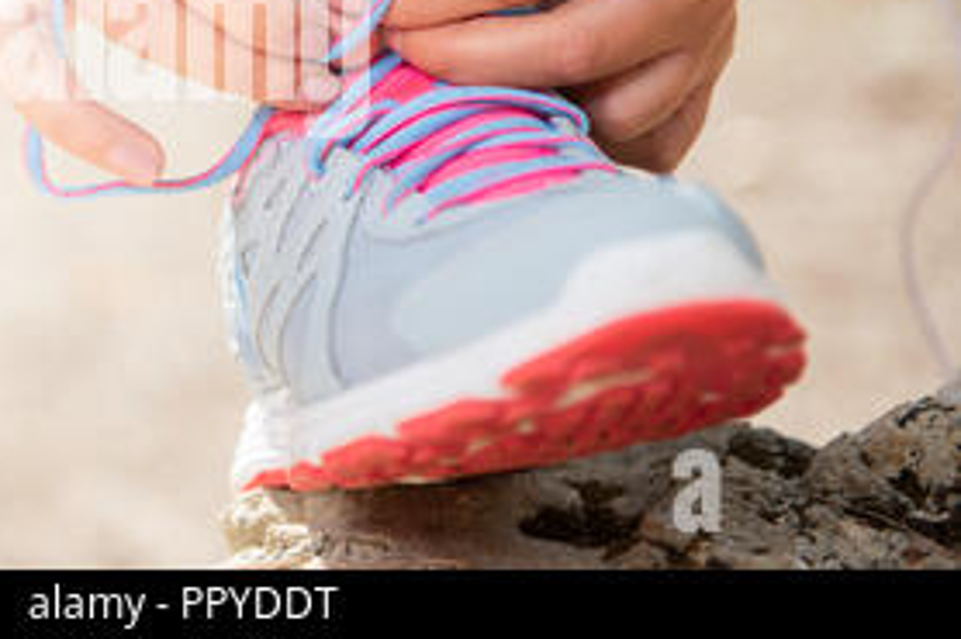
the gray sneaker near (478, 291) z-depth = 29.3 in
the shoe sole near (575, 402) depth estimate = 28.4 in
